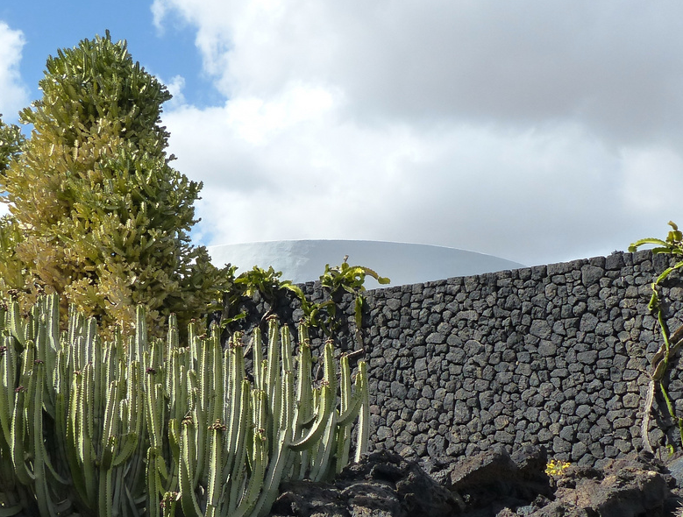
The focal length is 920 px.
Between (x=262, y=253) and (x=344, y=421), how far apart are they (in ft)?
60.3

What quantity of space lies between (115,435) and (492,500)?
2.55m

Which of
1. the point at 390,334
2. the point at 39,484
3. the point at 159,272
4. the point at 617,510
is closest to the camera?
the point at 39,484

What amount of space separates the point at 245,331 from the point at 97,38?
11.9ft

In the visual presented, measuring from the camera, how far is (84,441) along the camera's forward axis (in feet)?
12.8

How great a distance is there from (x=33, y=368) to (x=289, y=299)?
655cm

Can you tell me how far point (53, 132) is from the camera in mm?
8837

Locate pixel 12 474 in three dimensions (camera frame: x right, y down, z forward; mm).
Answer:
(-1470, 967, 4057)

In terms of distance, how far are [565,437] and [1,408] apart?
6334mm

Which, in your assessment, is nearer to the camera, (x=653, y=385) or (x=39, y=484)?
(x=39, y=484)

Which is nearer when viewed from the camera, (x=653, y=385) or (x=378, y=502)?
(x=378, y=502)

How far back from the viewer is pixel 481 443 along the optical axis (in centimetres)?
932

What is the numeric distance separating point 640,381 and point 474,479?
12.4 feet

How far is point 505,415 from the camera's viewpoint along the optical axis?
30.4ft

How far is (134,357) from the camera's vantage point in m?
4.98

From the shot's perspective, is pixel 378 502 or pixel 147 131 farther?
pixel 147 131

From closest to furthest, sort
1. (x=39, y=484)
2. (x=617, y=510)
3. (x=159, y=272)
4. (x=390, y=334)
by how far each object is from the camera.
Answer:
(x=39, y=484), (x=617, y=510), (x=159, y=272), (x=390, y=334)

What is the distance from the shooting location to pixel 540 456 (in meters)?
5.74

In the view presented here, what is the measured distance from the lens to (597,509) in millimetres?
4867

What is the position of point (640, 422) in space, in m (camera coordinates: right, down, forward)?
(2.80, 1.54, 8.61)

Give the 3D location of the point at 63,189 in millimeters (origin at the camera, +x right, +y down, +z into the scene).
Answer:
(-2562, -630, 8485)

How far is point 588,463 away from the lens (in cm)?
874

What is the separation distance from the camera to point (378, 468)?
16.8ft
